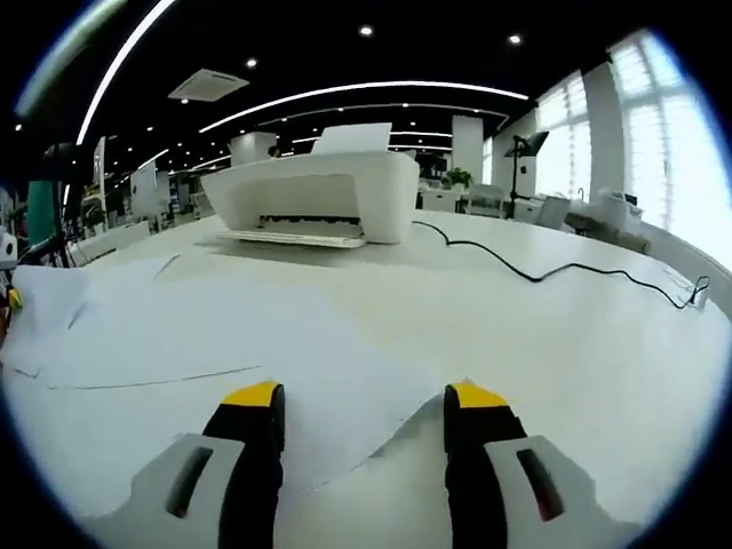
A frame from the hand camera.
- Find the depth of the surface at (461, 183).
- ~294.5 centimeters
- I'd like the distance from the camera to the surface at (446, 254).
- ~34.5 centimeters
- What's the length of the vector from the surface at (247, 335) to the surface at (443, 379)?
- ~14.0 centimeters
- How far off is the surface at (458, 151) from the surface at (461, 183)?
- ~227.8 centimeters
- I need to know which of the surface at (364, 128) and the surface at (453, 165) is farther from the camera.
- the surface at (453, 165)
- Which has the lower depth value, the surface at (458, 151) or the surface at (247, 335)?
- the surface at (247, 335)
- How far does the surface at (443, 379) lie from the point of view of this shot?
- ~12.7 centimeters
